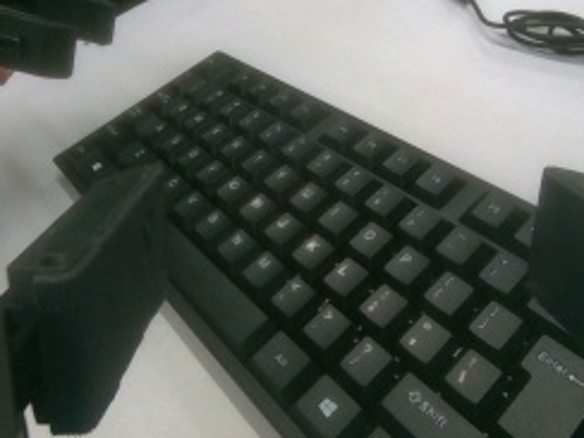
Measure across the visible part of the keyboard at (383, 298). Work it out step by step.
Actual span ≈ 12.5 cm
Endpoints: (256, 403), (509, 195)
Span in pixels = sqrt((509 - 256)^2 + (403 - 195)^2) = 328 px
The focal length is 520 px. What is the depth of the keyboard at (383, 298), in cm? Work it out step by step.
Depth = focal length * actual span / span in pixels = 520 * 12.5 / 328 = 19.8 cm
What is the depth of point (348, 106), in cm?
31.1
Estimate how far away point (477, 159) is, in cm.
25.8
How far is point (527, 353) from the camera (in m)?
0.165
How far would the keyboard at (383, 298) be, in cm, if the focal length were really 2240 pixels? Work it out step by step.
Depth = focal length * actual span / span in pixels = 2240 * 12.5 / 328 = 85.4 cm
